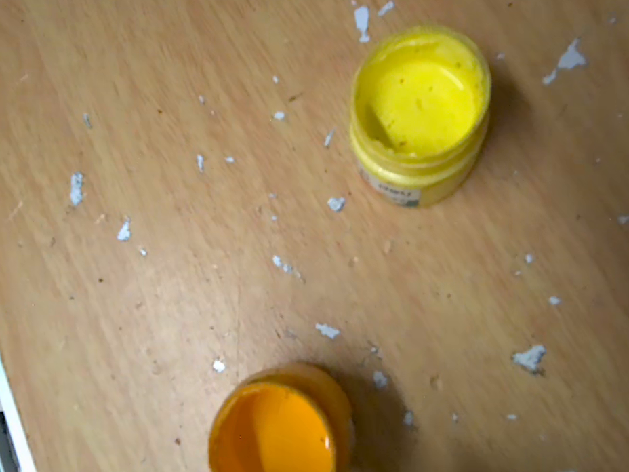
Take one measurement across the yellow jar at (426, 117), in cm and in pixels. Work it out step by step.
Real size ~ 3.0 cm
Endpoints: (351, 110), (488, 123)
Size in pixels = sqrt((488 - 351)**2 + (123 - 110)**2) = 138 px
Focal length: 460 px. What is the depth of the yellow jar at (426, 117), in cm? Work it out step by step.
Distance from the camera = focal length * real size / size in pixels = 460 * 3.0 / 138 = 10.0 cm
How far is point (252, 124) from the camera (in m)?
0.149
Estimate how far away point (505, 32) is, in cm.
13.0
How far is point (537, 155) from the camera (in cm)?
12.4
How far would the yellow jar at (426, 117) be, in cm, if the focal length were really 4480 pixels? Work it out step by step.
Distance from the camera = focal length * real size / size in pixels = 4480 * 3.0 / 138 = 97.4 cm
